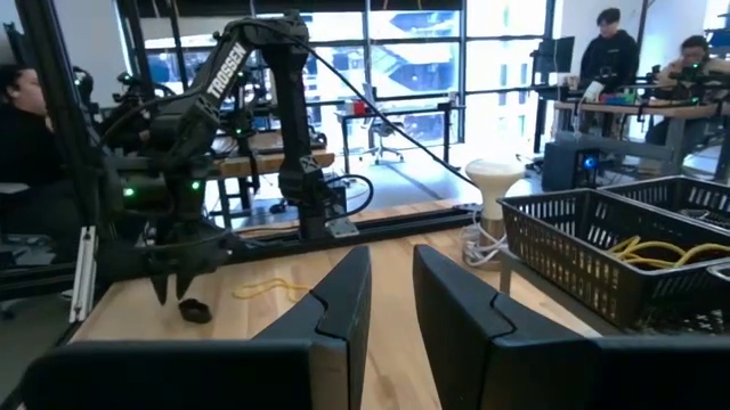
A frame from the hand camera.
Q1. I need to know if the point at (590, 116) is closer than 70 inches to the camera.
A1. no

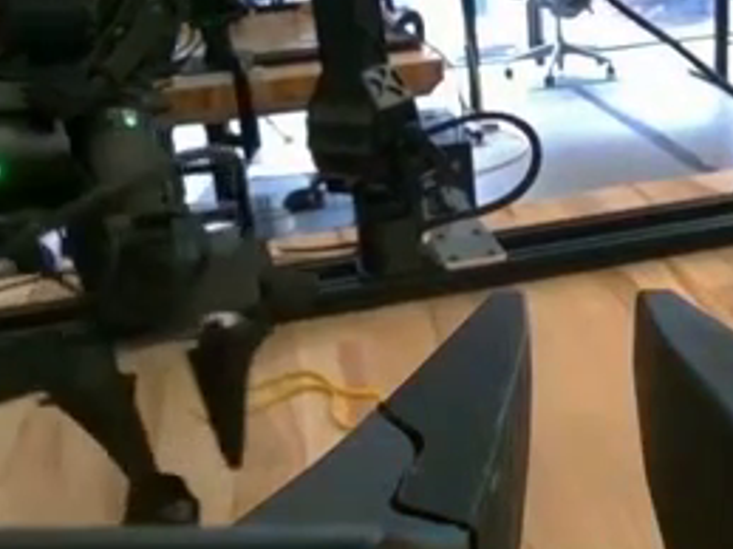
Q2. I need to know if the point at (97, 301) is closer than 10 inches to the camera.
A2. no

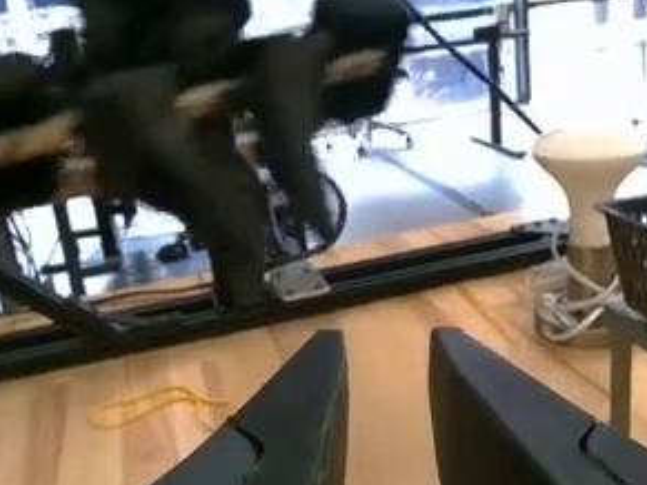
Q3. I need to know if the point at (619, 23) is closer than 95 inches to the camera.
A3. no

